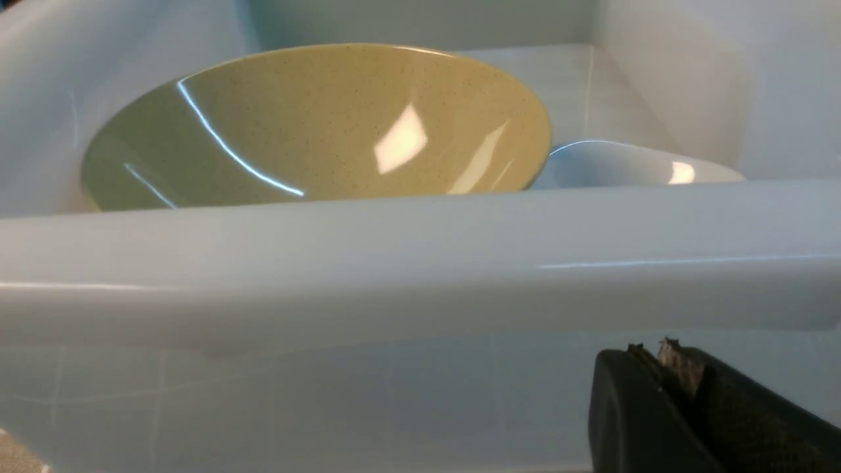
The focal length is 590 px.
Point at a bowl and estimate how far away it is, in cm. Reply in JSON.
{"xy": [315, 125], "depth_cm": 38.4}
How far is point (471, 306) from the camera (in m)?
0.128
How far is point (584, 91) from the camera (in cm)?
51.6
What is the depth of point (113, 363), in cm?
17.5
